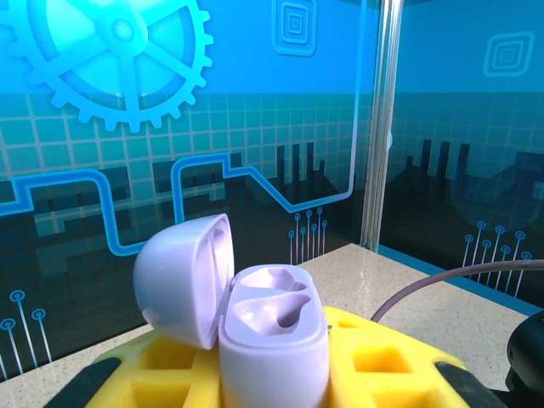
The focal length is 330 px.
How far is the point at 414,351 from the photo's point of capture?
65mm

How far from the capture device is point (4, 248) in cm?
45.0

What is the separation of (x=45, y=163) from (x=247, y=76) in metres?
0.36

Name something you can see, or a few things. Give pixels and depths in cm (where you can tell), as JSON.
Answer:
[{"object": "purple charging case", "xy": [274, 340]}, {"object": "lid", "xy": [182, 276], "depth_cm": 5.8}]

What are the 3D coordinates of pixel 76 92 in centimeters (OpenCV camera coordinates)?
(-27.4, -15.6, 46.0)

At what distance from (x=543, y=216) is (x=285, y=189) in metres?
0.51

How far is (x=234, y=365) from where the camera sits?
0.05 meters

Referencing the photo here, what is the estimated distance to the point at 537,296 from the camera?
2.179ft

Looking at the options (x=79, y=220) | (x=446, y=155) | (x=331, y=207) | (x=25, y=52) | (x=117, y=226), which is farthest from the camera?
(x=331, y=207)

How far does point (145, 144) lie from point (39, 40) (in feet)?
0.61

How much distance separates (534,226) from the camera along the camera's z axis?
0.65 metres

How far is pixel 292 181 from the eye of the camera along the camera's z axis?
0.75m

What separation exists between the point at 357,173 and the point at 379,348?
0.84 metres

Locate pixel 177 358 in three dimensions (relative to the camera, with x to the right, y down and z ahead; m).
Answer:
(-0.019, 0.032, 0.068)

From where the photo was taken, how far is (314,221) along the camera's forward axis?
0.82 meters

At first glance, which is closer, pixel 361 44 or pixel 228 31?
pixel 228 31

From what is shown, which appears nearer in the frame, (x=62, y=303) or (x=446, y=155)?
(x=62, y=303)

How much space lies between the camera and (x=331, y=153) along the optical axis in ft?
2.63
